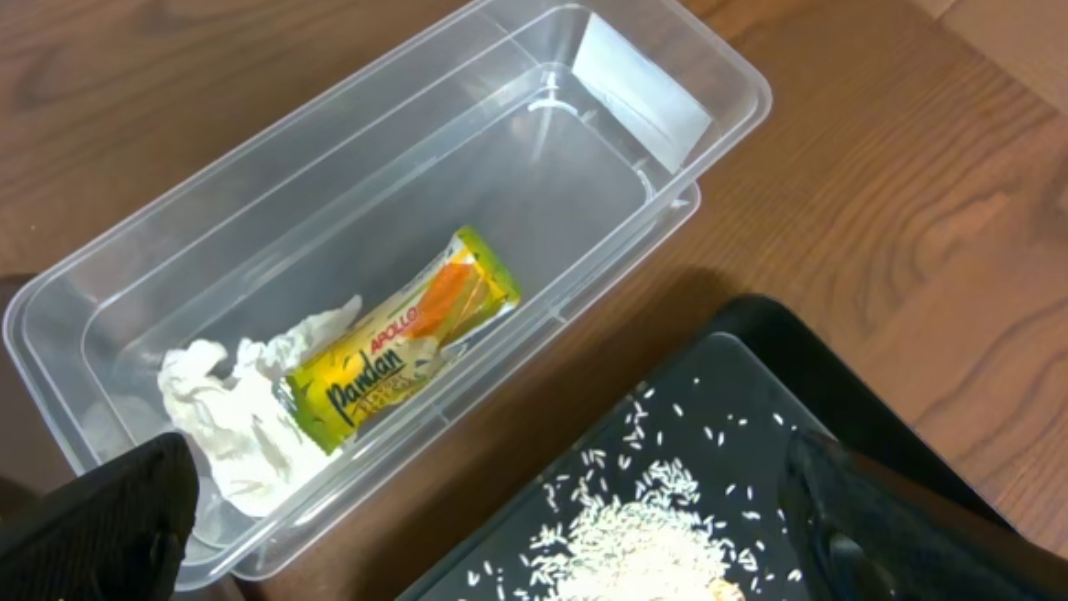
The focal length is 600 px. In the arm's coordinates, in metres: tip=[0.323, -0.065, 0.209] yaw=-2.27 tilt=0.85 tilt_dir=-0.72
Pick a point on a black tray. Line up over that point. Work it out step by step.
Black tray: at (777, 382)
Spot straight below the gripper: (464, 521)
Offset right in the picture ~ 0.169 m
Offset up in the picture ~ 0.071 m
Picture right, in the arm's axes = (cos(yaw), sin(yaw)) = (cos(-2.27), sin(-2.27)) = (-0.644, -0.765)
Picture up, in the arm's axes = (-sin(yaw), cos(yaw)) = (0.765, -0.644)
Move = offset right * picture right + offset up * picture up = 0.169 * (-0.644, -0.765) + 0.071 * (0.765, -0.644) = (-0.055, -0.175) m
Goal = tip + move = (0.323, -0.065) + (-0.055, -0.175) = (0.268, -0.240) m
Length of the move = sqrt((-0.055)**2 + (-0.175)**2) = 0.183 m
Lined up to begin with (within 0.02 m)? 0.183 >= 0.02, so no
